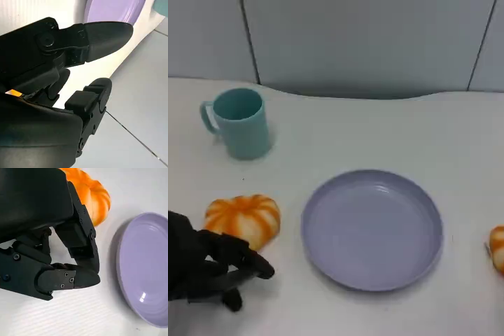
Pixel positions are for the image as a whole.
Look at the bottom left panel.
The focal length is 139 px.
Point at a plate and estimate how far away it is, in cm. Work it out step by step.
Position in the image: (152, 273)
Edges: (150, 212), (150, 323)
Apparent size = 323 − 212 = 111 px
Real size ≈ 18.9 cm
Distance = focal length × real size / apparent size = 139 × 18.9 / 111 = 23.7 cm
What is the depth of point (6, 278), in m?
0.08
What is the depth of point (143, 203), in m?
0.28
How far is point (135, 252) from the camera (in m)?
0.25
